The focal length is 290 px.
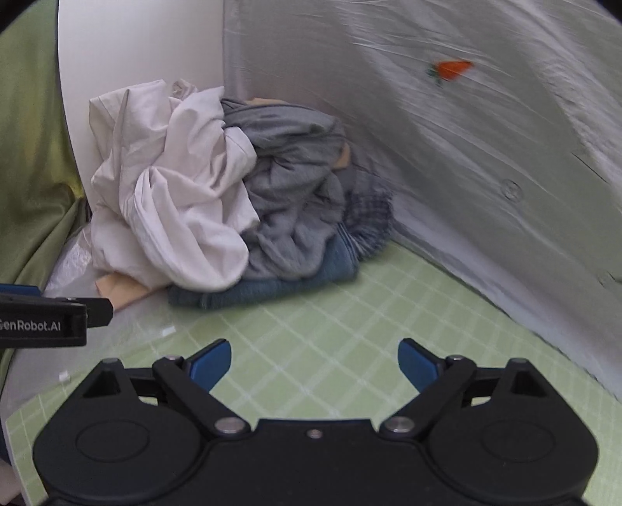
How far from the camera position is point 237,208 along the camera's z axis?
360 mm

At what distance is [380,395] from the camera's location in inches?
10.86

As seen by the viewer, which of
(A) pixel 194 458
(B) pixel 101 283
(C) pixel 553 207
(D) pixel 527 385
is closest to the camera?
(A) pixel 194 458

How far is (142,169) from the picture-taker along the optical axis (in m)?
0.32

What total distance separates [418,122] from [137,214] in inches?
15.24

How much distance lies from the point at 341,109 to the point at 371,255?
0.27 metres

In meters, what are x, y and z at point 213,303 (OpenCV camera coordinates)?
(-0.127, 0.038, 0.335)

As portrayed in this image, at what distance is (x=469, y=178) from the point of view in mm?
349

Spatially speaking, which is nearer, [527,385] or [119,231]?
[527,385]

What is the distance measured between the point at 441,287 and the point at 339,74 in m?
0.39

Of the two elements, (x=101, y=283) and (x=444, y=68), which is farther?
(x=101, y=283)

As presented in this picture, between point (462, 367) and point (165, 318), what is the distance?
345 millimetres

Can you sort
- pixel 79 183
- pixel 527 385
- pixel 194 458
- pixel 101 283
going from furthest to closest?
pixel 79 183 > pixel 101 283 > pixel 527 385 > pixel 194 458

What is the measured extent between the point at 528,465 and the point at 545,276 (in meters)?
0.39

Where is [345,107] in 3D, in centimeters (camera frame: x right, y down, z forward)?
(4.7, -29.0, 45.4)

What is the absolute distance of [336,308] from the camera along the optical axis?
36.3 cm

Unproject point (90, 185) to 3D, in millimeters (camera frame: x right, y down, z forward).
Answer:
(-418, -159, 394)

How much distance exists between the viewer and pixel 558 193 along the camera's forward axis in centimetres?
25.4

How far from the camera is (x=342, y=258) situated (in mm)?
388

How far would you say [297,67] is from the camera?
1.516ft

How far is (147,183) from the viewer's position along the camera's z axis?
29.6 centimetres

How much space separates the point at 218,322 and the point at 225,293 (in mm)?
36

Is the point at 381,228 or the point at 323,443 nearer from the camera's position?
the point at 323,443
